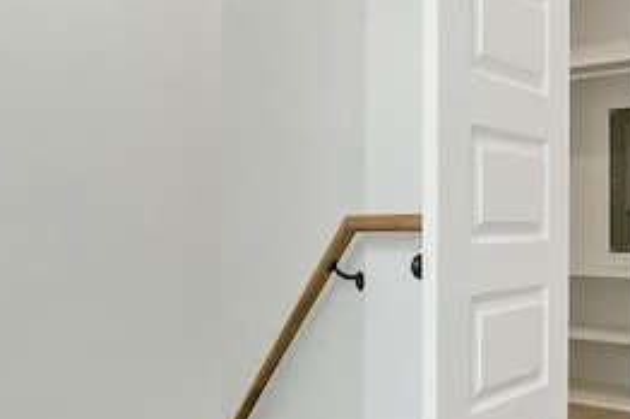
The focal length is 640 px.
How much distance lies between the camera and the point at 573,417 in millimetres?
3361

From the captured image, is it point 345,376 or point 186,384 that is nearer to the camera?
point 345,376

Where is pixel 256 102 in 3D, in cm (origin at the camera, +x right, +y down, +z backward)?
(-20, -40, -249)

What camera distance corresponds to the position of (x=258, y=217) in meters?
2.48

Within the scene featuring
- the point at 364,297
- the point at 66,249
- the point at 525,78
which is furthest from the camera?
the point at 66,249

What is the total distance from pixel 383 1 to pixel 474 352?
1.04m

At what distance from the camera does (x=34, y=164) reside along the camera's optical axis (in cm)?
334

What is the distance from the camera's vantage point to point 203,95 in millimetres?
3961

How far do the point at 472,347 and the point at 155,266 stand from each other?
105 inches

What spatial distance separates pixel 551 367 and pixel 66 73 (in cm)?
281

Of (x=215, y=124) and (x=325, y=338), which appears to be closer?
(x=325, y=338)

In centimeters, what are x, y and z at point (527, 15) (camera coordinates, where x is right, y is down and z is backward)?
(54, -48, -155)

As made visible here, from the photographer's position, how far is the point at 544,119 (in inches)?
62.4

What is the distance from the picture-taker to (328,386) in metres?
2.05

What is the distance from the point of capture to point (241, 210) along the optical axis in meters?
2.57

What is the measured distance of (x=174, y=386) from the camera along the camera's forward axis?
376 cm

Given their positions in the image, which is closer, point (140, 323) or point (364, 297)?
point (364, 297)

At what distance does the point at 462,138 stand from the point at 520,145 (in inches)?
10.2

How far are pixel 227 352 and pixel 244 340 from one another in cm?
13

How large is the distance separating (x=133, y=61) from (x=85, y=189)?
75cm

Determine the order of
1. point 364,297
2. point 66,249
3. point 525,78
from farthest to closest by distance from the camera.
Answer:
point 66,249 > point 364,297 > point 525,78

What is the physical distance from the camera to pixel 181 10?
389 cm

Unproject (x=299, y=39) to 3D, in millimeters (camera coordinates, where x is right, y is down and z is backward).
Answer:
(-33, -572, -2244)
